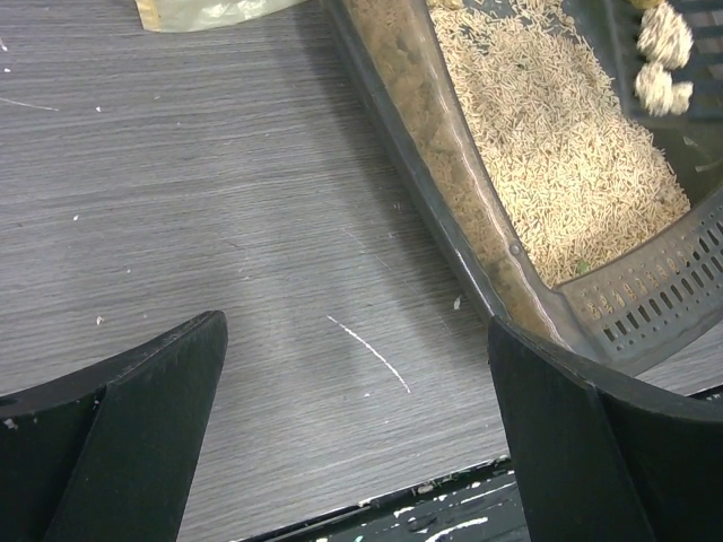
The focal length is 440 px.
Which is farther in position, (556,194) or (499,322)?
(556,194)

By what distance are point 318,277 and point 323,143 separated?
0.315ft

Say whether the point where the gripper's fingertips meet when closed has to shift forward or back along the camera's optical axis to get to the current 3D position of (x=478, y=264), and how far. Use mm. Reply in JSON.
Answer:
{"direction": "forward", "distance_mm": 111}

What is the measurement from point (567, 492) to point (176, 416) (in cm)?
9.2

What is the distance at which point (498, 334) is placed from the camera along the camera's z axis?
0.452 feet

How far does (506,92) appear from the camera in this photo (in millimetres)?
346

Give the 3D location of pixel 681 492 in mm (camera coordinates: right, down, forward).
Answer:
(45, 31, 62)

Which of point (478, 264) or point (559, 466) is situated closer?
point (559, 466)

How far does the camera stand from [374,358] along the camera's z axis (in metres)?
0.305

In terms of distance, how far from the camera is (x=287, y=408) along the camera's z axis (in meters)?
0.288

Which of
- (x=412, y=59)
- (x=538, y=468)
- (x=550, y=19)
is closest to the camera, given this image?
(x=538, y=468)

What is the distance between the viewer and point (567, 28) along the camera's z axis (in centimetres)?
38.1

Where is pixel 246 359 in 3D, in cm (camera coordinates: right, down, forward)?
(-7.4, 5.6, 28.5)

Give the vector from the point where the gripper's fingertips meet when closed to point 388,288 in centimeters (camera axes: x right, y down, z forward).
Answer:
(2.1, -0.6, 16.5)

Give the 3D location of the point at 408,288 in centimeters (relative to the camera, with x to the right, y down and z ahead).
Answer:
(3.3, 1.1, 31.8)

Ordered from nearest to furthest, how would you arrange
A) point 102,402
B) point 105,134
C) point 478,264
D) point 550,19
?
1. point 102,402
2. point 478,264
3. point 105,134
4. point 550,19

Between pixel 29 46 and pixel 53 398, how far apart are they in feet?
1.000

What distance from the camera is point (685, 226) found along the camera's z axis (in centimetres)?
29.5

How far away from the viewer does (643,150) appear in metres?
0.371

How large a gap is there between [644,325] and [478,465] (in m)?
0.146

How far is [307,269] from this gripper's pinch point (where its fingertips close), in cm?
15.7

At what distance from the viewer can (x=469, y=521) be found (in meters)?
0.307

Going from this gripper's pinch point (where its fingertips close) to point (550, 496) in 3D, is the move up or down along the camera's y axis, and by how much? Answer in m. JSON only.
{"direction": "down", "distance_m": 0.034}

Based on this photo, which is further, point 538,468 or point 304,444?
point 304,444

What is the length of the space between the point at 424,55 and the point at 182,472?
222mm

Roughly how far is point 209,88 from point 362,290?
0.174 m

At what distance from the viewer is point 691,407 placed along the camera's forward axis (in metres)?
0.074
